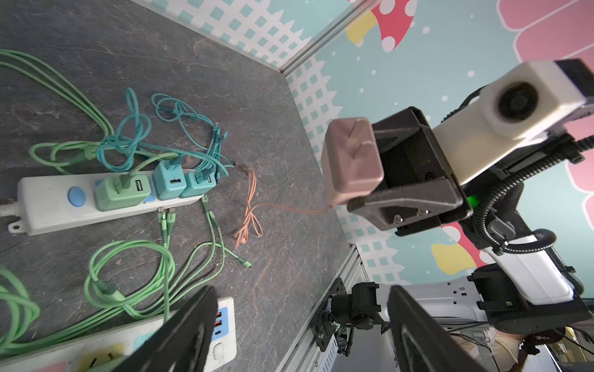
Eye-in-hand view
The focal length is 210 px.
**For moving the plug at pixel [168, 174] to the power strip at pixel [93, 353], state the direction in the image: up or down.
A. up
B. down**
B.

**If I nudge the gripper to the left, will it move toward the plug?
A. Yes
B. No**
A.

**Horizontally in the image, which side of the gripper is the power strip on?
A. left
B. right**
A.

